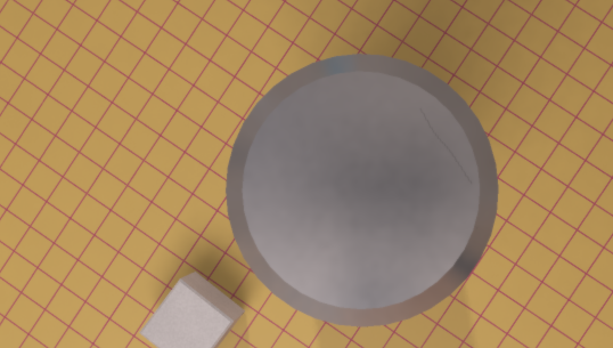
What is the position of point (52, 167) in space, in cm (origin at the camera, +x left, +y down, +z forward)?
(9.4, -0.3, 29.5)

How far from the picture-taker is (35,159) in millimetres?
295

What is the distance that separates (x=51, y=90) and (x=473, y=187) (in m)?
0.20

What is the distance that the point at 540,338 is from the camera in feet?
0.91

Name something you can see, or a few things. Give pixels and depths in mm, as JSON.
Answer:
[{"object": "can", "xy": [361, 189], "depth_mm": 150}, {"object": "block", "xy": [191, 322], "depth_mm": 266}]

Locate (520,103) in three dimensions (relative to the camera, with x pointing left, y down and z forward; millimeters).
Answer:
(-76, -25, 279)

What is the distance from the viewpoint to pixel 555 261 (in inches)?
10.90

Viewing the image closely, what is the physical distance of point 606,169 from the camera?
276 millimetres

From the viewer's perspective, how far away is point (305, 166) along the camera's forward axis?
15.1cm

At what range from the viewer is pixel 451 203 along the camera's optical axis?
148 millimetres

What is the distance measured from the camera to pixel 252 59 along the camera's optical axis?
28.8cm

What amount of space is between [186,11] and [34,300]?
0.12 m

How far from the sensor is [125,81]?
0.29 meters
